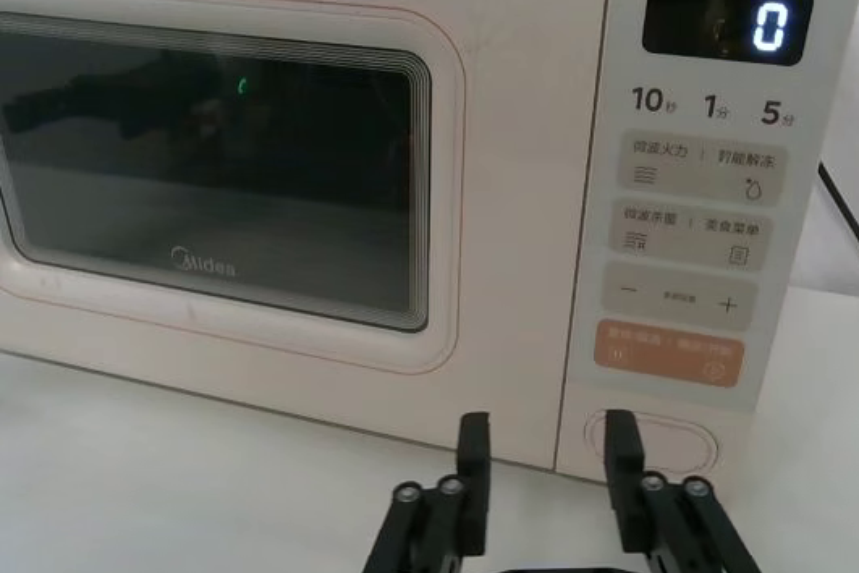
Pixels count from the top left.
how big is the orange key lengthwise
I need it in cm. Answer in JSON.

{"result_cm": 5.9}

I'd like to know which is nearer the camera: the control panel or the button. Answer in JSON.

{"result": "control panel"}

What's the range from the camera to the orange key? I need it in cm. Answer in JSON.

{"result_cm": 26.3}

